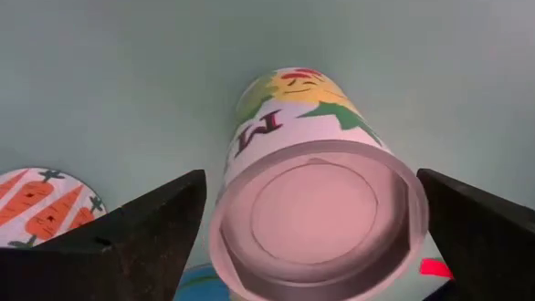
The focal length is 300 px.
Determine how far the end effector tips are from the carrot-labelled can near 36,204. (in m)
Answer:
0.129 meters
